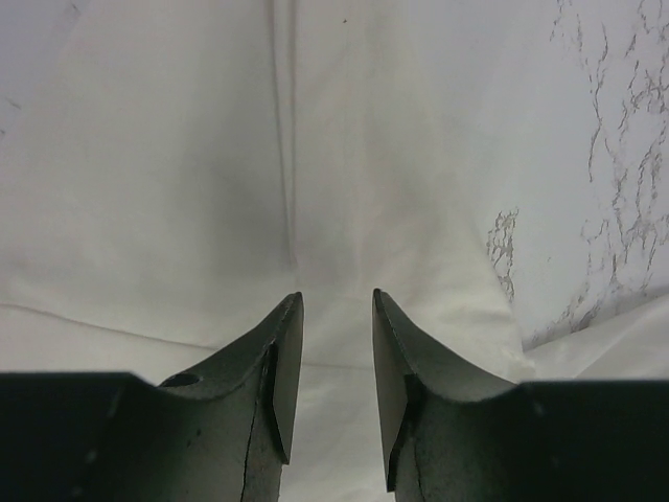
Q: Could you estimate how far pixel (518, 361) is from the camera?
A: About 22.3 centimetres from the camera.
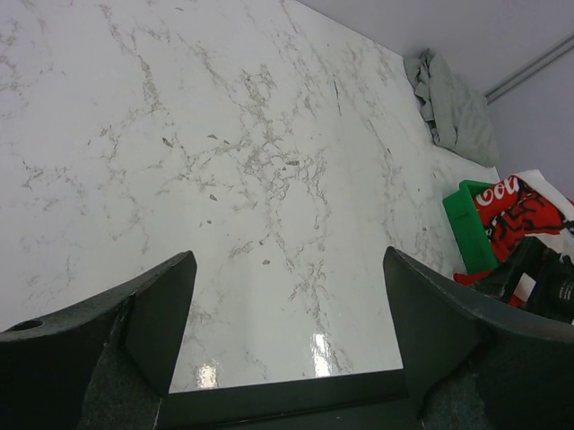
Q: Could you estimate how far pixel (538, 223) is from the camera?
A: About 61.0 centimetres from the camera.
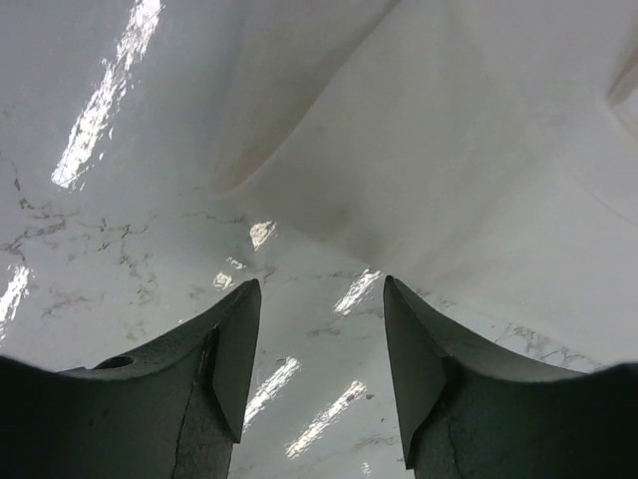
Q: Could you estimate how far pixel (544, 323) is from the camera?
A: About 22.6 centimetres from the camera.
